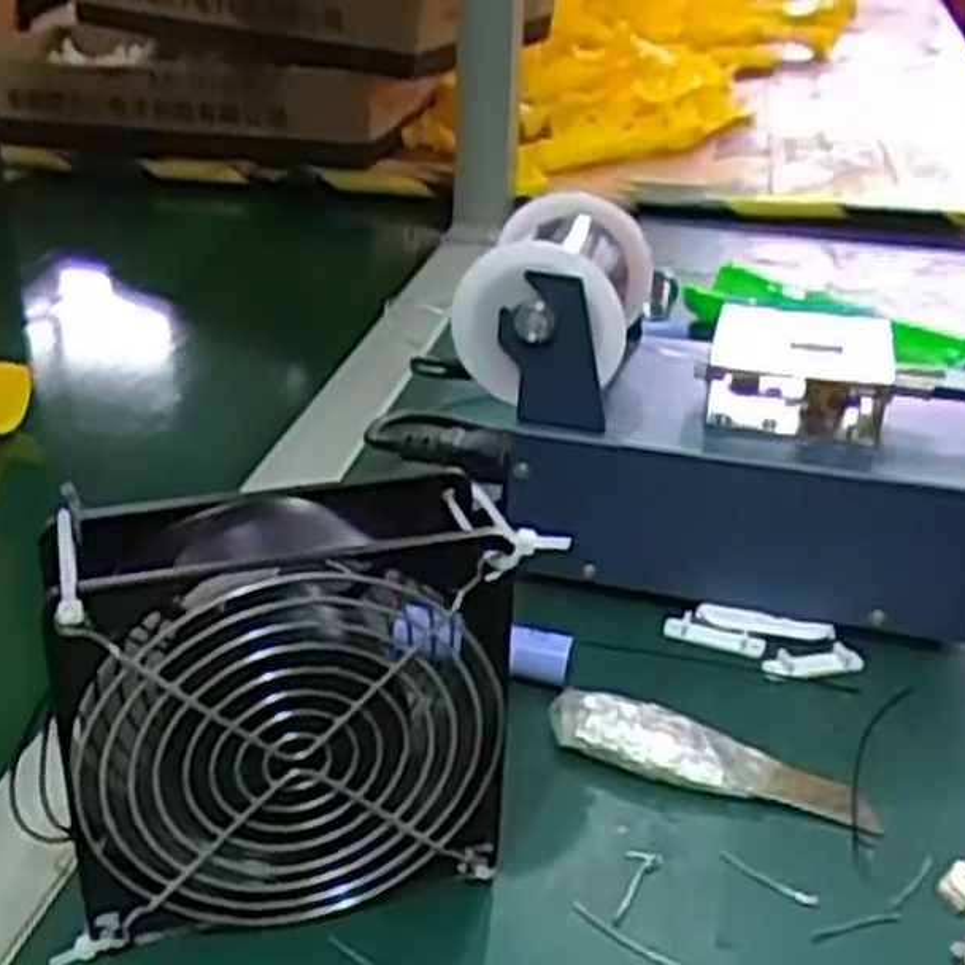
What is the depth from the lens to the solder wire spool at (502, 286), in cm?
51.0
